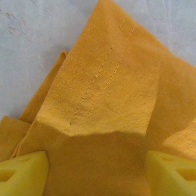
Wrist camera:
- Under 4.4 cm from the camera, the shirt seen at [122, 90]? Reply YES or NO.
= NO.
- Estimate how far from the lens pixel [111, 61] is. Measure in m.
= 0.085
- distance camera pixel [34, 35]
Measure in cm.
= 8.2
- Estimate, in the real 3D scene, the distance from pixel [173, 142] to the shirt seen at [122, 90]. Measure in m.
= 0.048
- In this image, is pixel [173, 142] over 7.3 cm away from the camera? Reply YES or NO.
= YES.
